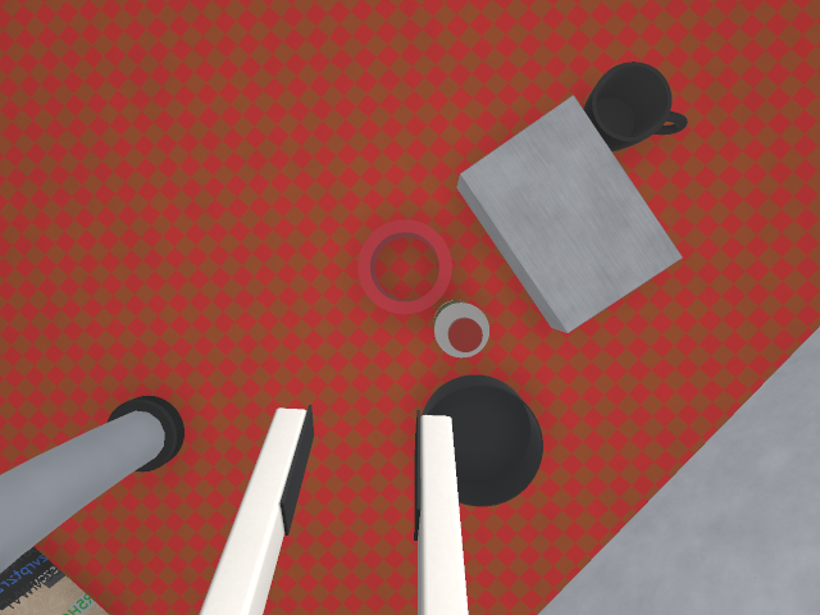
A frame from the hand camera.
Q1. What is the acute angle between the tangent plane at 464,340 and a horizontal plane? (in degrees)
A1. approximately 0 degrees

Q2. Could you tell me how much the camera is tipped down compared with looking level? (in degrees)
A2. approximately 86 degrees

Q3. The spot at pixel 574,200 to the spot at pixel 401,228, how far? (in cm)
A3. approximately 18.2 cm

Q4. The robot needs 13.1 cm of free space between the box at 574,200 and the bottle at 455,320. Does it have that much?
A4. no

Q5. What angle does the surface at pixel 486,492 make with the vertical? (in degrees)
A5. approximately 0 degrees

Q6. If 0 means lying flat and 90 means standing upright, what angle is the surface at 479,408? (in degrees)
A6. approximately 0 degrees

